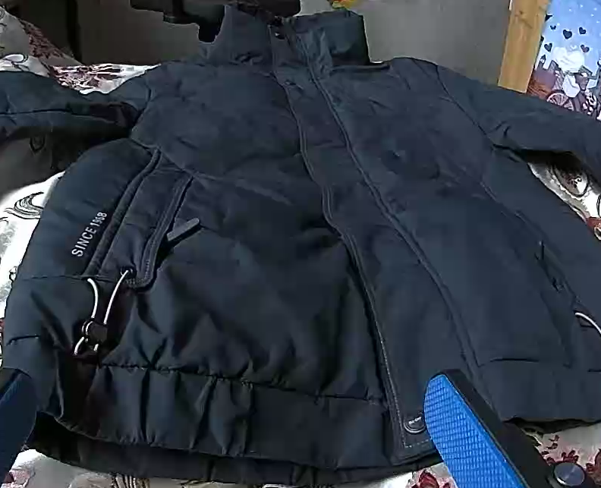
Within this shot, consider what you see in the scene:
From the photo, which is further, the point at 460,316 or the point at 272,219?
the point at 272,219

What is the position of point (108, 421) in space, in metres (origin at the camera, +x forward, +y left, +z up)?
(0.173, 0.078, -0.075)

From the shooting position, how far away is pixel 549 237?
1.424 ft

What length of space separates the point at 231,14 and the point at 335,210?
416mm

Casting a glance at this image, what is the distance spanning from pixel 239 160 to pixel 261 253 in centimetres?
19.2

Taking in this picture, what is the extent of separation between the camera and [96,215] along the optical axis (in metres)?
0.276

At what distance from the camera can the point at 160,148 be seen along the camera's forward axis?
1.427 ft

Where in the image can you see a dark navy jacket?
[284, 242]

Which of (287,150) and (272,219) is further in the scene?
(287,150)

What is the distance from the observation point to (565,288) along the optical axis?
36.5 centimetres

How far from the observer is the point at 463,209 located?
0.378m

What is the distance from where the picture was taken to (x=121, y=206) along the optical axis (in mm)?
296

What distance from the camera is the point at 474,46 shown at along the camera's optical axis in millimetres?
2365

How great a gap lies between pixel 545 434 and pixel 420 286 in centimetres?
14.0

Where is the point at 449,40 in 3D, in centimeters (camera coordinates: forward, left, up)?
(232.3, -86.3, 110.9)

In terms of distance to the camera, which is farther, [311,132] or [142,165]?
[311,132]

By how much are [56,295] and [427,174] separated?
0.406 m

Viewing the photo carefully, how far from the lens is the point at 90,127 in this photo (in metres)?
0.427
